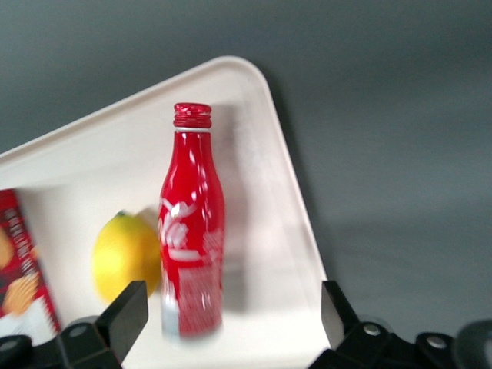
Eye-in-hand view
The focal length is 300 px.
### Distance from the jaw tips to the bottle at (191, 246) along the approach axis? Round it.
About 6 cm

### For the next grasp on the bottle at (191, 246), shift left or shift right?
Left

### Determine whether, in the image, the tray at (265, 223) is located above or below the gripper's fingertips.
Above

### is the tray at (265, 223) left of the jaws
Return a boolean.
False

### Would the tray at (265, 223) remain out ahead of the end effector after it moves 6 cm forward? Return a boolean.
True

